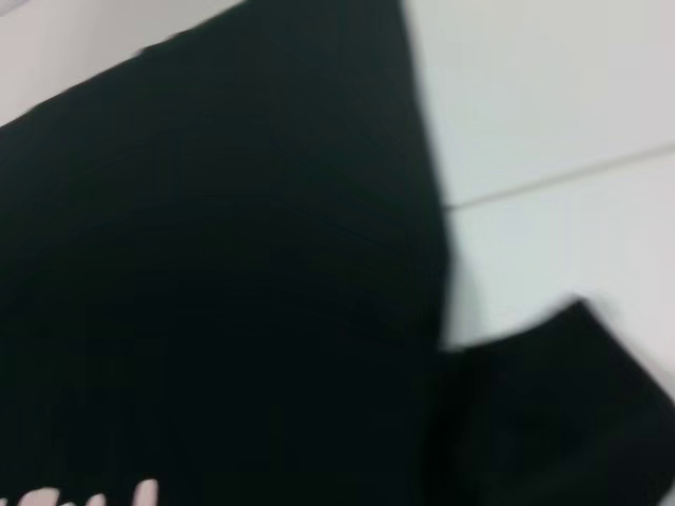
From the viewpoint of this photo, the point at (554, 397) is 27 centimeters away.
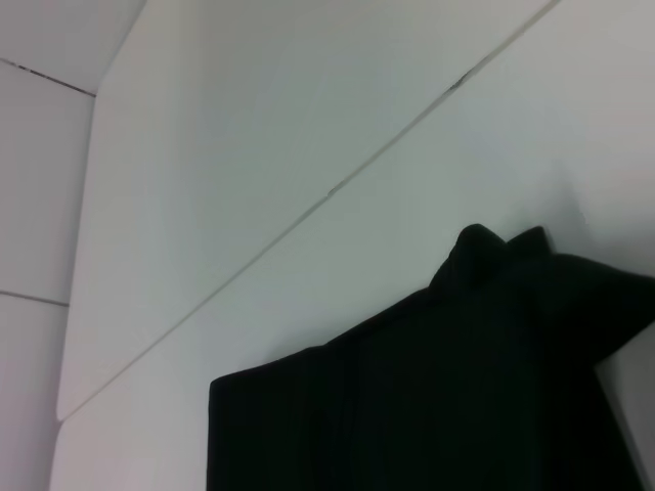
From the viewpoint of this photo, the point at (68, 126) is 106 centimeters away.
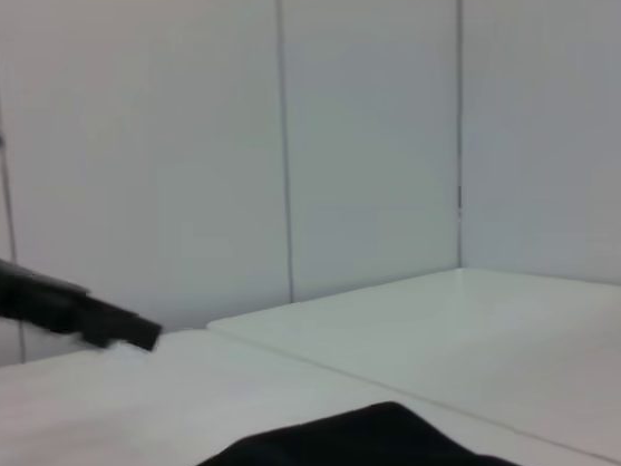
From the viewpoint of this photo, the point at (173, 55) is 95 centimeters away.
